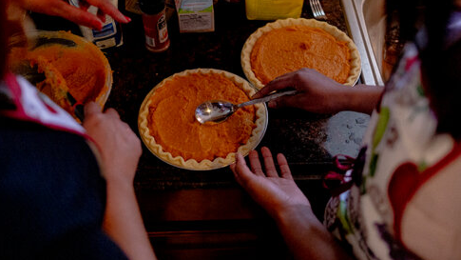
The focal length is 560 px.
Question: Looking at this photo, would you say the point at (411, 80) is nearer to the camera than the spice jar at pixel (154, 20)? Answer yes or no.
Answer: Yes.

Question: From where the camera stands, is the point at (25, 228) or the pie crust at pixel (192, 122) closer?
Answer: point at (25, 228)

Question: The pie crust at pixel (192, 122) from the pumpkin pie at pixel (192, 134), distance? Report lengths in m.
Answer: 0.027

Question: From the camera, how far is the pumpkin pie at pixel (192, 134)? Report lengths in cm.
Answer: 101.8

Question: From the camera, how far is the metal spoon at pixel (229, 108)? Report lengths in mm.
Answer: 1040

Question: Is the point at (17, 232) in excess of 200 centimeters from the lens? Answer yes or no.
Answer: No.

